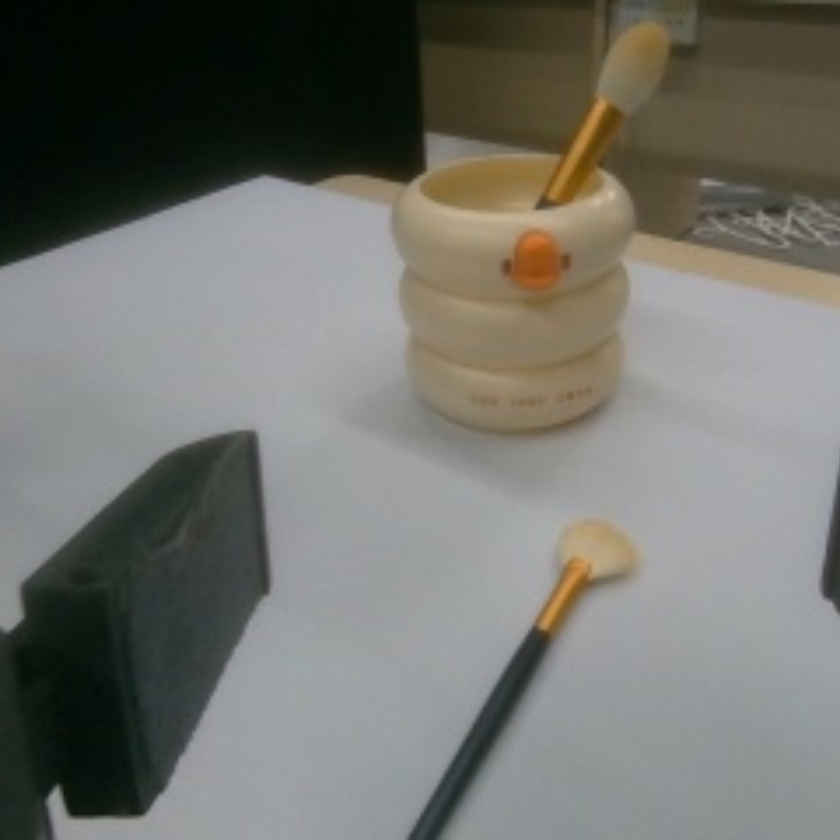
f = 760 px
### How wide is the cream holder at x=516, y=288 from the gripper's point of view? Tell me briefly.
9.6cm

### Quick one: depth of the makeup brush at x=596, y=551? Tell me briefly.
26.7cm from the camera.

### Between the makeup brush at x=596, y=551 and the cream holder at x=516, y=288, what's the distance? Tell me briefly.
Roughly 10.3cm.

